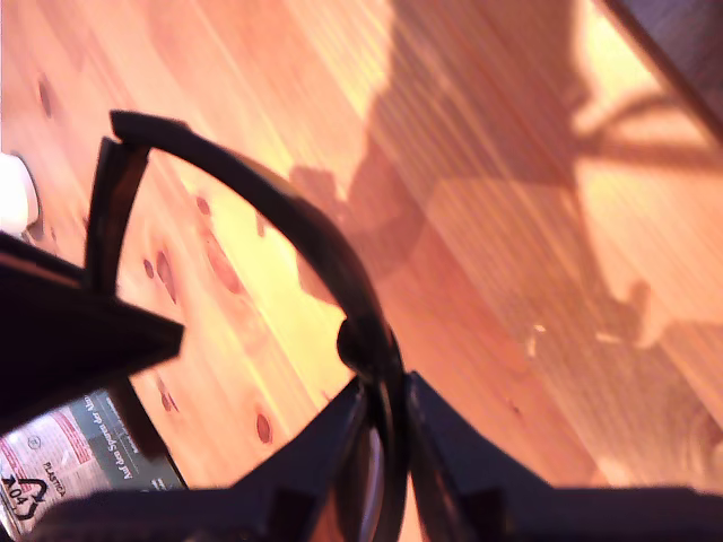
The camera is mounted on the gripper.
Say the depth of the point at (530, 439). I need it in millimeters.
~197mm.
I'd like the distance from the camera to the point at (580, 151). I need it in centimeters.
~15.2cm.
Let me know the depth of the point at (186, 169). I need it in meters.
~0.308m.
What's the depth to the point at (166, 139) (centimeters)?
~10.4cm.
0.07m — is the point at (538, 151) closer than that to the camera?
No.
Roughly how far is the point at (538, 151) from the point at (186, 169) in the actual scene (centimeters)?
~22.1cm.
